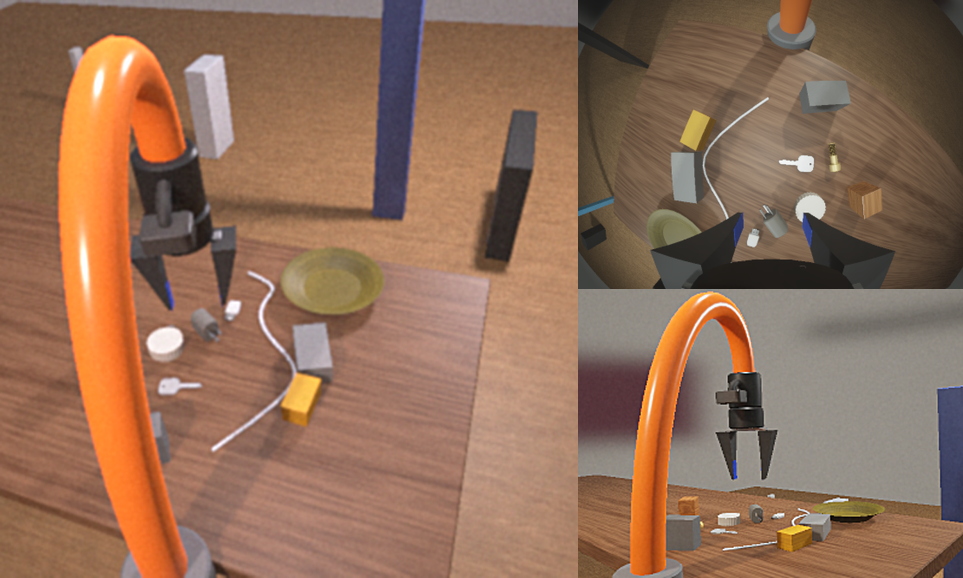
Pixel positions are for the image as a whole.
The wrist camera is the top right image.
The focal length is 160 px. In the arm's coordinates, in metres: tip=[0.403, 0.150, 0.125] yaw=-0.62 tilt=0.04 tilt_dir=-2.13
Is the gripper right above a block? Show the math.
Block: at (865, 199)
Going straight down, the gripper lands at: (773, 192)
Offset right in the picture ≈ 0.135 m
Offset up in the picture ≈ -0.002 m
Picture right, in the arm's axes = (cos(yaw), sin(yaw)) = (cos(-0.62), sin(-0.62)) = (0.814, -0.581)
Picture up, in the arm's axes = (-sin(yaw), cos(yaw)) = (0.581, 0.814)
Move = offset right * picture right + offset up * picture up = 0.135 * (0.814, -0.581) + (-0.002) * (0.581, 0.814) = (0.109, -0.080) m
Target = tip + move = (0.403, 0.150) + (0.109, -0.080) = (0.512, 0.070) m
Length of the move = sqrt(0.109^2 + (-0.080)^2) = 0.135 m
Lined up (within 0.02 m)? 0.135 >= 0.02, so no
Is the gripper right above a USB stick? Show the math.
USB stick: at (753, 237)
Going straight down, the gripper lands at: (773, 192)
Offset right in the picture ≈ -0.034 m
Offset up in the picture ≈ -0.086 m
Picture right, in the arm's axes = (cos(yaw), sin(yaw)) = (cos(-0.62), sin(-0.62)) = (0.814, -0.581)
Picture up, in the arm's axes = (-sin(yaw), cos(yaw)) = (0.581, 0.814)
Move = offset right * picture right + offset up * picture up = -0.034 * (0.814, -0.581) + (-0.086) * (0.581, 0.814) = (-0.078, -0.050) m
Target = tip + move = (0.403, 0.150) + (-0.078, -0.050) = (0.325, 0.100) m
Length of the move = sqrt((-0.078)^2 + (-0.050)^2) = 0.093 m
Lined up (within 0.02 m)? 0.093 >= 0.02, so no
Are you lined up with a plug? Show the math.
Plug: at (774, 221)
Going straight down, the gripper lands at: (773, 192)
Offset right in the picture ≈ 0.003 m
Offset up in the picture ≈ -0.036 m
Picture right, in the arm's axes = (cos(yaw), sin(yaw)) = (cos(-0.62), sin(-0.62)) = (0.814, -0.581)
Picture up, in the arm's axes = (-sin(yaw), cos(yaw)) = (0.581, 0.814)
Move = offset right * picture right + offset up * picture up = 0.003 * (0.814, -0.581) + (-0.036) * (0.581, 0.814) = (-0.018, -0.031) m
Target = tip + move = (0.403, 0.150) + (-0.018, -0.031) = (0.385, 0.119) m
Length of the move = sqrt((-0.018)^2 + (-0.031)^2) = 0.036 m
Lined up (within 0.02 m)? 0.036 >= 0.02, so no
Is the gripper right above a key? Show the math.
Key: at (802, 163)
Going straight down, the gripper lands at: (773, 192)
Offset right in the picture ≈ 0.046 m
Offset up in the picture ≈ 0.048 m
Picture right, in the arm's axes = (cos(yaw), sin(yaw)) = (cos(-0.62), sin(-0.62)) = (0.814, -0.581)
Picture up, in the arm's axes = (-sin(yaw), cos(yaw)) = (0.581, 0.814)
Move = offset right * picture right + offset up * picture up = 0.046 * (0.814, -0.581) + 0.048 * (0.581, 0.814) = (0.065, 0.012) m
Target = tip + move = (0.403, 0.150) + (0.065, 0.012) = (0.468, 0.162) m
Length of the move = sqrt(0.065^2 + 0.012^2) = 0.066 m
Lined up (within 0.02 m)? 0.066 >= 0.02, so no
